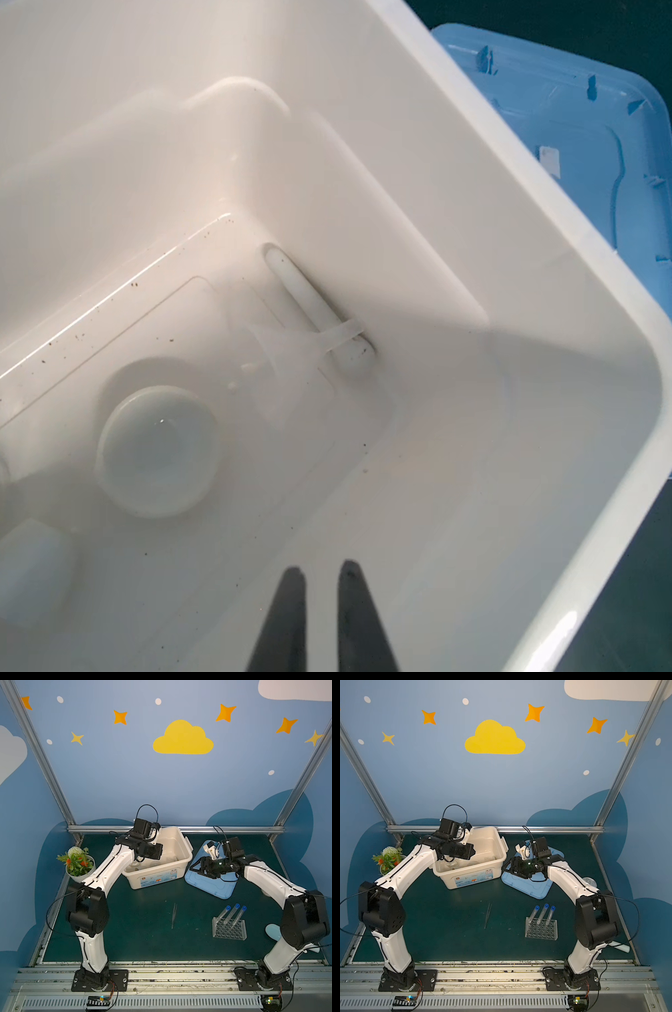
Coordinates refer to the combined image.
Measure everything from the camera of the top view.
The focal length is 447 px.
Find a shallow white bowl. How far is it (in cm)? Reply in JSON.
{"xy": [157, 447], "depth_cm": 25.4}
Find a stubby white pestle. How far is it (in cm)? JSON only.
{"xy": [311, 308], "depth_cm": 29.4}
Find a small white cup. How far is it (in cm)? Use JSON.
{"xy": [20, 571], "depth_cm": 21.5}
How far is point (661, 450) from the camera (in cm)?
14.5
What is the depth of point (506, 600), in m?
0.14
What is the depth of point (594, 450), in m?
0.16
